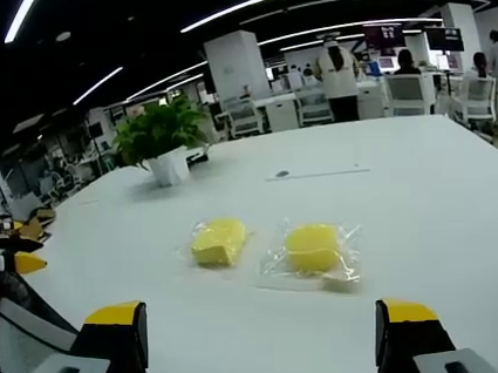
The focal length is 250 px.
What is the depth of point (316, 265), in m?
0.334
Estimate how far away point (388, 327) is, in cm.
7.4
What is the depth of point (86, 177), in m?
4.964
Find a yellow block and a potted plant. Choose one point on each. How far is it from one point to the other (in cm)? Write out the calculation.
Yellow block: at (217, 244), depth ≈ 40.2 cm
Potted plant: at (152, 138), depth ≈ 80.9 cm
Gap in the image plane ≈ 42.0 cm
Depth gap = 80.9 - 40.2 = 40.7 cm
Total distance = sqrt(gap in the image plane^2 + depth gap^2) = sqrt(42.0^2 + 40.7^2) = 58.5 cm
